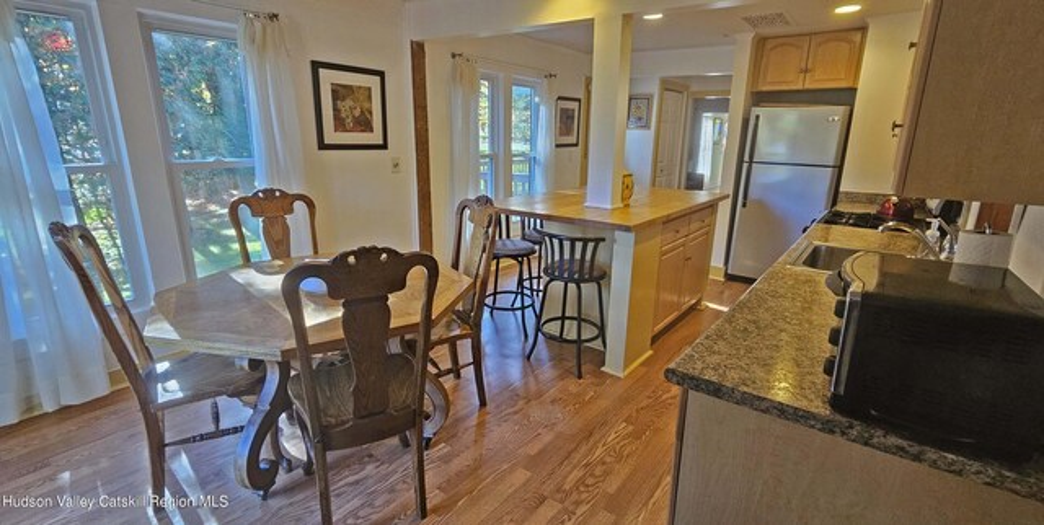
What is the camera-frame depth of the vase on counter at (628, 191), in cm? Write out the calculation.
Opposite edges: (628, 172), (627, 206)
Physical size parallel to the image plane ≈ 22.7 cm
Apparent size = √((628 − 627)² + (206 − 172)²) = 34 px
Focal length ≈ 470 px
Depth = focal length × physical size ÷ apparent size = 470 × 22.7 ÷ 34 = 313.8 cm
